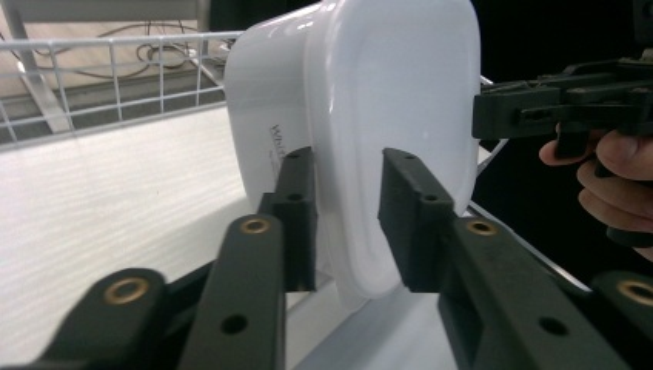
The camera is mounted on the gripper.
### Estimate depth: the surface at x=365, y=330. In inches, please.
14.6 in

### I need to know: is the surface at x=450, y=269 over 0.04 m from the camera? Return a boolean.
true

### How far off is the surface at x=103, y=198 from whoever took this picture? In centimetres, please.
38.7 cm

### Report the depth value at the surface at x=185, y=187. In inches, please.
17.0 in

